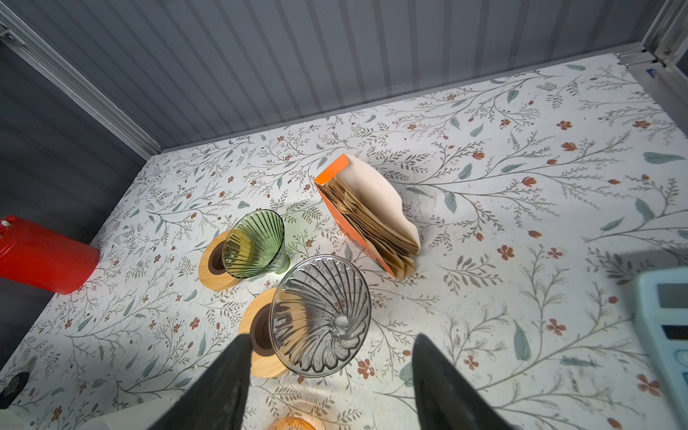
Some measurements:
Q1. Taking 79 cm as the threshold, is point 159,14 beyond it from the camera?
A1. no

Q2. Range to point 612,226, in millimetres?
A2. About 264 mm from the camera.

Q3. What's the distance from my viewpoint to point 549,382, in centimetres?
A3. Roughly 21.9 cm.

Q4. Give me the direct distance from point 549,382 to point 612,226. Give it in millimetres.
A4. Looks like 175 mm.

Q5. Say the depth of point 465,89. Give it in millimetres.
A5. Somewhere near 451 mm.

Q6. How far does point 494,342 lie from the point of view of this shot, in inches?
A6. Point 494,342 sits about 9.7 in away.

